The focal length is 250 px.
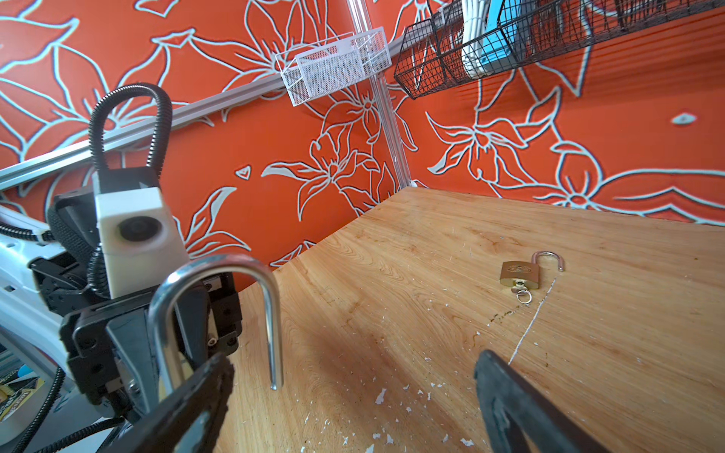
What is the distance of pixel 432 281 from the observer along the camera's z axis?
454 millimetres

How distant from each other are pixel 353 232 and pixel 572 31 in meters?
0.578

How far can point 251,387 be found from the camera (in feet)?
1.306

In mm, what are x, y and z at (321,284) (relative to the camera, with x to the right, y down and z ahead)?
(-73, 139, 572)

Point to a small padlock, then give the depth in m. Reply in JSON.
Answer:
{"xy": [519, 274], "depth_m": 0.377}

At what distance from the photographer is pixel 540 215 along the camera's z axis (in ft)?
1.638

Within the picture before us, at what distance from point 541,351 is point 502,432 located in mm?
283

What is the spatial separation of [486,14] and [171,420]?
1.781 feet

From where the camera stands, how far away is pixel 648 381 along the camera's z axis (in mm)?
238

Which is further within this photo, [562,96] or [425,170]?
[425,170]

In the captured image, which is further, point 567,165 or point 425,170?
point 425,170

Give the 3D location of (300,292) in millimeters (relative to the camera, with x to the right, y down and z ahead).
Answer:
(-120, 157, 574)

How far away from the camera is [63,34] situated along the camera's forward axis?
0.494 m

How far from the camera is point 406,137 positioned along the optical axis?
2.766 feet

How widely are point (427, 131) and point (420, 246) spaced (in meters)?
0.367

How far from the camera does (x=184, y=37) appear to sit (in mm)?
580

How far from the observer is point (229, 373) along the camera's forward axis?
9.4cm

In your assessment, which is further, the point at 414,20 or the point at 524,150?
the point at 414,20
